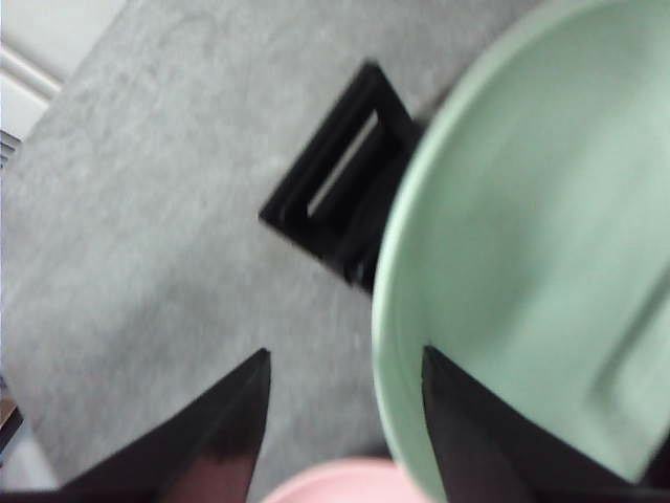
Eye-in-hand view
Input: How close are the fingertips to the mint-green plate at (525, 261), distance-wise? Tell me briefly.
Output: roughly 101 mm
